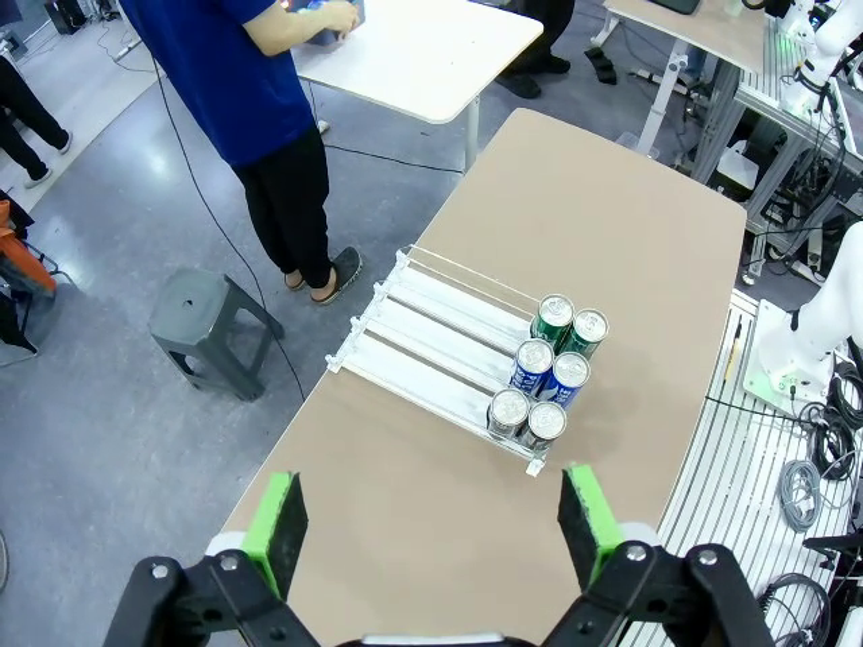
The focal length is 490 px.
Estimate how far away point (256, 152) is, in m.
1.078
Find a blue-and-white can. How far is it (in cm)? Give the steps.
Pixel: (571, 371)
Edges: (550, 372), (582, 387)
Size in pixels = √((582 − 550)² + (387 − 372)²) = 35 px
True size ≈ 4.8 cm
Depth = focal length × true size ÷ size in pixels = 490 × 4.8 ÷ 35 = 67.2 cm
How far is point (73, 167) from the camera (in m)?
2.326
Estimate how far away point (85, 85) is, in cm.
277.4
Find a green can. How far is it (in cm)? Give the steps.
Pixel: (553, 322)
Edges: (537, 313), (569, 328)
Size in pixels = √((569 − 537)² + (328 − 313)²) = 35 px
True size ≈ 5.0 cm
Depth = focal length × true size ÷ size in pixels = 490 × 5.0 ÷ 35 = 70.0 cm
